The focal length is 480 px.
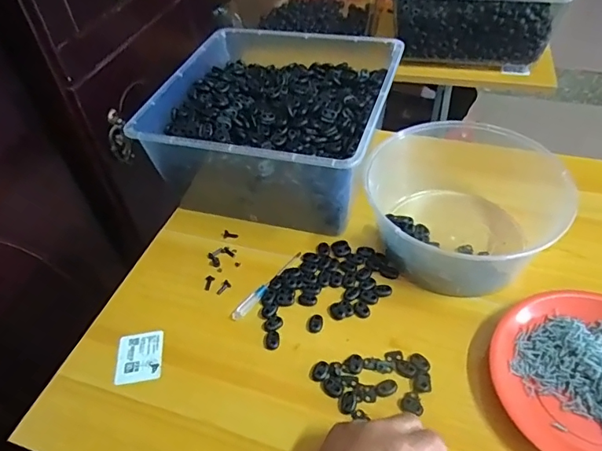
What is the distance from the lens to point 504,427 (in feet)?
1.518

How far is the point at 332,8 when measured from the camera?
116.6cm

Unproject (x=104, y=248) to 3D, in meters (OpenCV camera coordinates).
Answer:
(-0.284, 0.034, 0.696)

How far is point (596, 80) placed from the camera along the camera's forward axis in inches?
74.90

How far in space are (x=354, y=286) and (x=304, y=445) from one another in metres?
0.190

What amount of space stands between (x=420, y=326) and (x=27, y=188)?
0.543 m

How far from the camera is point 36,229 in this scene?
2.175ft

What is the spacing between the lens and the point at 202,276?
0.603 m

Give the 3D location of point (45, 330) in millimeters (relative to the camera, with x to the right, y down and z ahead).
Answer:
(-339, 140, 640)

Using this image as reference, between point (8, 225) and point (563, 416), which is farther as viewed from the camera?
point (8, 225)

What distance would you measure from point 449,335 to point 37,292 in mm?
521

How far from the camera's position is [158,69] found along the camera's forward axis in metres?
0.776

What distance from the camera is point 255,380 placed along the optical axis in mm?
502

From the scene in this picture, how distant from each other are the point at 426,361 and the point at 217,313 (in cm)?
24.0

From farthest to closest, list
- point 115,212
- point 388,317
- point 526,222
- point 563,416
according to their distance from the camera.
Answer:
point 115,212
point 526,222
point 388,317
point 563,416

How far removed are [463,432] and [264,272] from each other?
0.281 meters

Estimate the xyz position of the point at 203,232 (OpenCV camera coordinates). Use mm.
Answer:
(-133, 9, 656)

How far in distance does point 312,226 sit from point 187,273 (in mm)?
183

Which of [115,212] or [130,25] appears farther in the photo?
[115,212]

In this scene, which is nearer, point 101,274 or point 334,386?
point 334,386

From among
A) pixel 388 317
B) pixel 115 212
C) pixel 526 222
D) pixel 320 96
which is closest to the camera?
pixel 388 317

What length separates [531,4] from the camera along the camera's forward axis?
83.5cm

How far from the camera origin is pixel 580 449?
431mm
